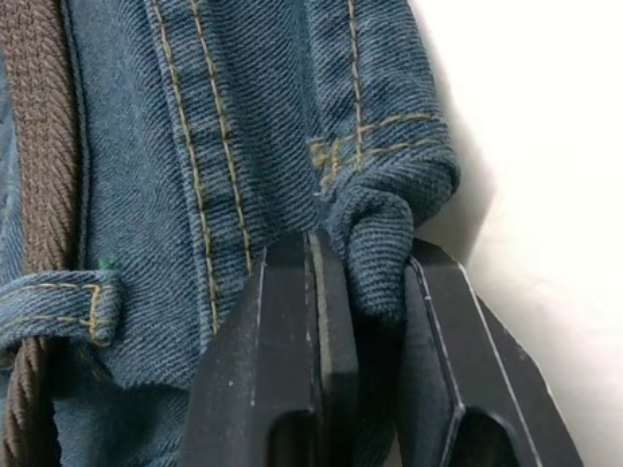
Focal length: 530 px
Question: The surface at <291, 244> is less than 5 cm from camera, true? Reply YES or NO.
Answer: NO.

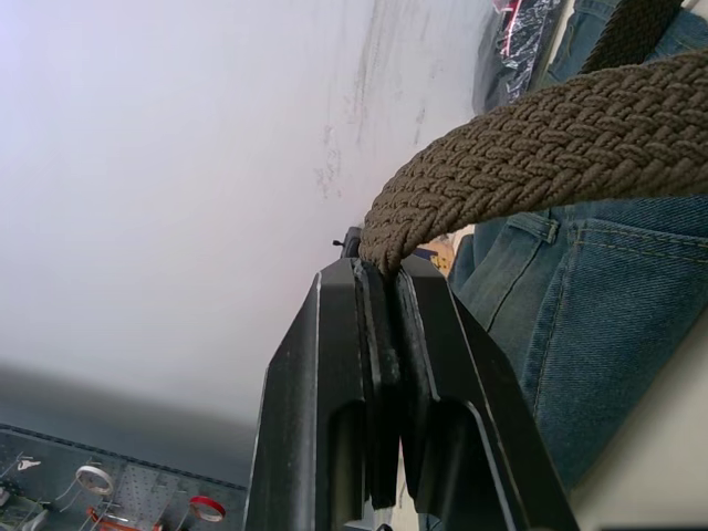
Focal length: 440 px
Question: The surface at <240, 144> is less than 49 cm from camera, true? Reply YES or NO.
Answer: NO.

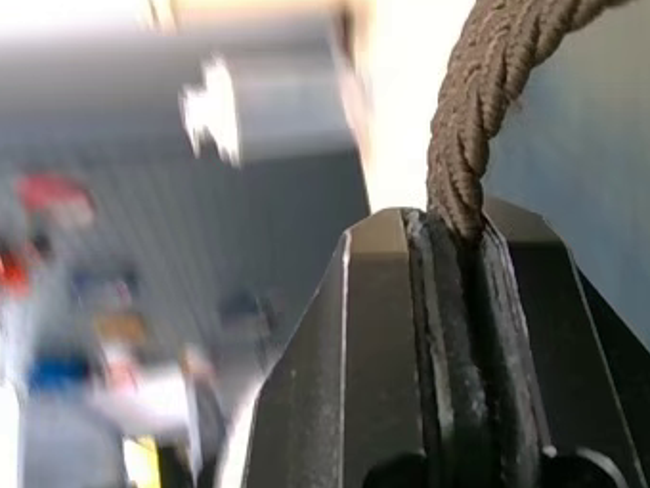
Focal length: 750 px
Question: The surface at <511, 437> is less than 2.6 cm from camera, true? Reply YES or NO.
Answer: NO.

